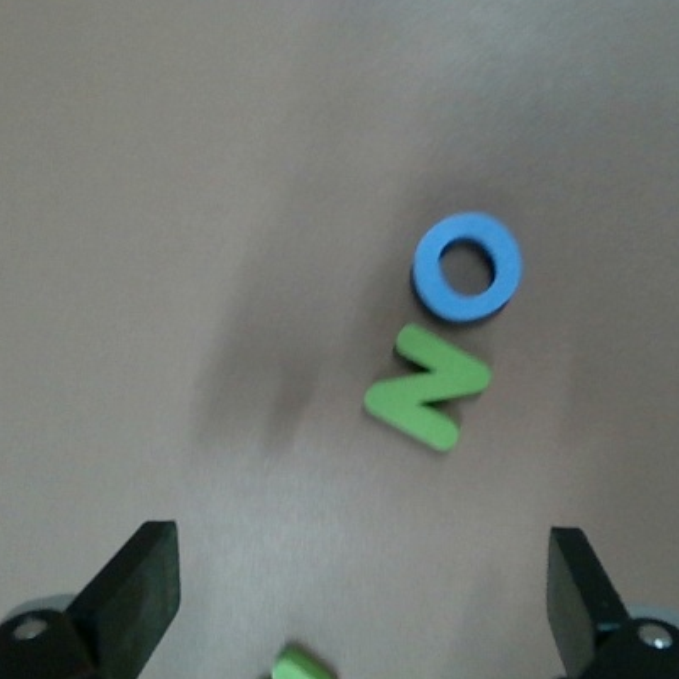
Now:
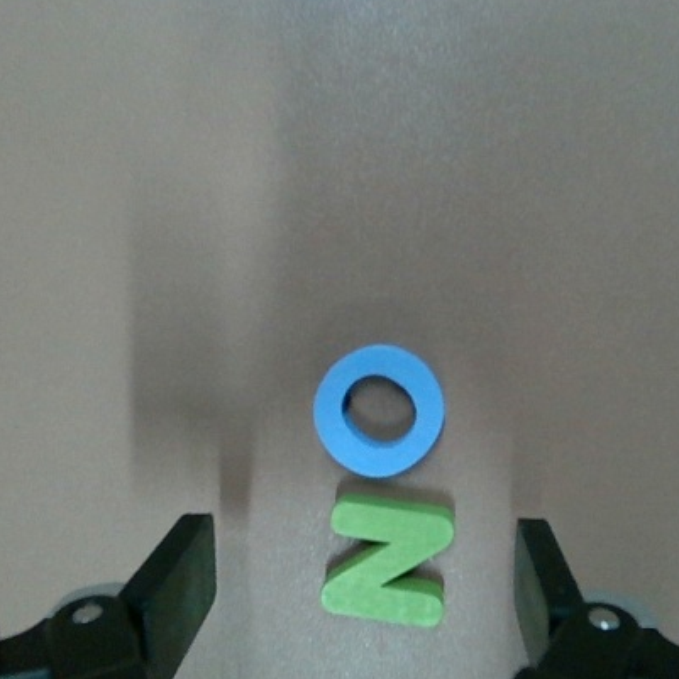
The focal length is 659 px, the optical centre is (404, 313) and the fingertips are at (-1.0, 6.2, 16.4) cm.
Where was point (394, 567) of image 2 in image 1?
[432, 391]
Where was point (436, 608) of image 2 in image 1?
[452, 435]
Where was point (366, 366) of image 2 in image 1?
[467, 229]
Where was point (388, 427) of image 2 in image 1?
[465, 286]
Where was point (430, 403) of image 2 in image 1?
[509, 276]
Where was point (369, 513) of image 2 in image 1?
[428, 342]
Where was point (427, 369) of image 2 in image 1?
[516, 249]
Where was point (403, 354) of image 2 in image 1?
[500, 230]
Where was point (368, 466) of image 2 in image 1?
[441, 305]
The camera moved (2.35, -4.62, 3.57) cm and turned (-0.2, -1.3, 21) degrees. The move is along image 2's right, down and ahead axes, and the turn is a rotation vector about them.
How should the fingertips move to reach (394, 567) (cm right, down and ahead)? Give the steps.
Match in image 1: (432, 391)
Lens distortion: small
With the camera's turn undone = (432, 391) rotated by (0.2, 1.3, -21) degrees = (472, 371)
Shift in y = 371 - 567 = -196 px
Pixels from centre = 371 - 313 = 58 px
Depth = (focal length * move down - pixels from centre * move ahead) / shift = (659 * (-4.62) - 58 * 3.57) / (-196) = (-3044.58 - 207.06) / (-196) = -3251.64 / (-196) = 16.6 cm
Right of the camera = (x - centre x) * depth / focal length = (394 - 404) * 16.6 / 659 = -0.3 cm
Down from the camera = (y - centre y) * depth / focal length = (567 - 313) * 16.6 / 659 = 6.4 cm
Offset = (right, down, depth) - fingertips = (-0.3, 6.4, 16.6) - (-1.0, 6.2, 16.4) = (0.7, 0.2, 0.2) cm
Between the fingers? yes
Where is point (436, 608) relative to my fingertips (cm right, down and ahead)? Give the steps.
Match in image 1: (452, 435)
Lens distortion: small
With the camera's turn undone = (452, 435) rotated by (0.2, 1.3, -21) degrees = (507, 405)
Shift in y = 405 - 608 = -203 px
Pixels from centre = 405 - 313 = 92 px
Depth = (focal length * move down - pixels from centre * move ahead) / shift = (659 * (-4.62) - 92 * 3.57) / (-203) = (-3044.58 - 328.44) / (-203) = -3373.02 / (-203) = 16.6 cm
Right of the camera = (x - centre x) * depth / focal length = (436 - 404) * 16.6 / 659 = 0.8 cm
Down from the camera = (y - centre y) * depth / focal length = (608 - 313) * 16.6 / 659 = 7.4 cm
Offset = (right, down, depth) - fingertips = (0.8, 7.4, 16.6) - (-1.0, 6.2, 16.4) = (1.8, 1.2, 0.2) cm
Between the fingers? maybe
